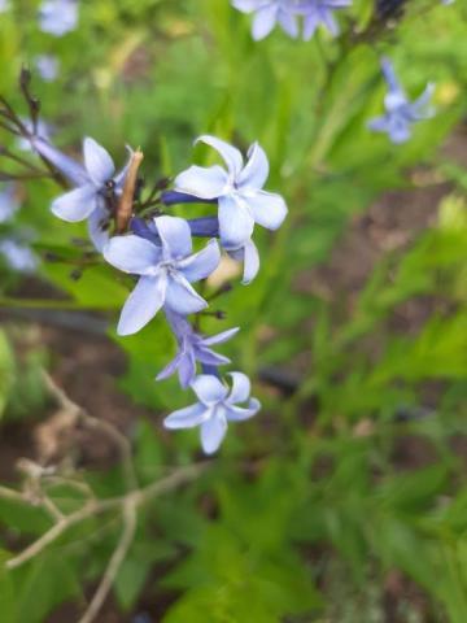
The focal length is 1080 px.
**Along its longest axis, how long is the blue flower petal seen at (x=142, y=304)?**
1.3 centimetres

**How wide is the blue flower petal seen at (x=142, y=304), so I know how far to open the claw?**
0.6 centimetres

**I'm trying to tell which is farther from the camera, the pale blue flower seen at (x=161, y=271) or the dry stick seen at (x=104, y=506).
A. the dry stick
B. the pale blue flower**
A

**Not the pixel distance, the real one: how far is the dry stick seen at (x=104, y=506) from the pale blue flower seen at (x=161, y=271)?
A. 10.9 centimetres
B. 5.6 centimetres
C. 41.1 centimetres
D. 21.2 centimetres**
A

**What's the camera depth reading for the blue flower petal seen at (x=142, y=304)?
A. 14.1 centimetres
B. 7.1 centimetres
C. 19.8 centimetres
D. 10.0 centimetres**
C

**what is distance of the flower cluster seen at (x=175, y=258) to the camera
A. 42.3 centimetres
B. 19.9 centimetres
C. 191.2 centimetres
D. 89.9 centimetres**
B

**Could a parallel gripper set to 3.6 centimetres close around the pale blue flower seen at (x=161, y=271)?
A. No
B. Yes**
B

